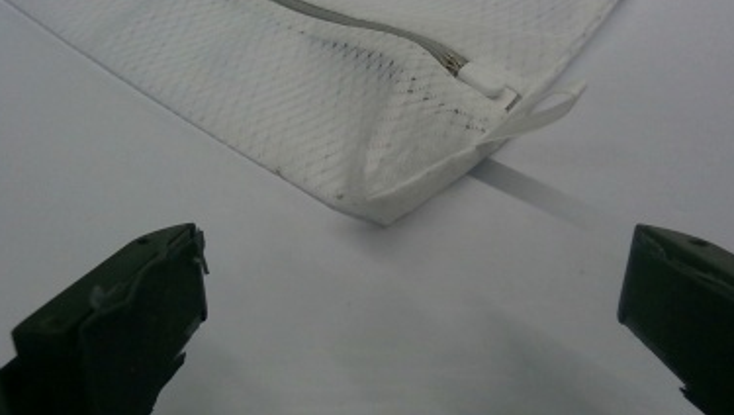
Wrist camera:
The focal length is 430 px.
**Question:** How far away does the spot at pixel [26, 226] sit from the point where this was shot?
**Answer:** ~16.4 centimeters

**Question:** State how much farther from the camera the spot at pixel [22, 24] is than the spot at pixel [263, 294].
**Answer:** ~9.4 centimeters

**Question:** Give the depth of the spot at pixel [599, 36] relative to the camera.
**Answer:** ~19.0 centimeters

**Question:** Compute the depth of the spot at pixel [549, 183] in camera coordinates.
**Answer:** ~15.3 centimeters

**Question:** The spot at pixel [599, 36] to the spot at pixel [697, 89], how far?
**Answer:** ~4.6 centimeters

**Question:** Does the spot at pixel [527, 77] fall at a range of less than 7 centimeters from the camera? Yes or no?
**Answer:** No

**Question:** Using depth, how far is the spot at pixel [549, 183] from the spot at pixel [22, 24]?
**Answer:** ~28.1 centimeters

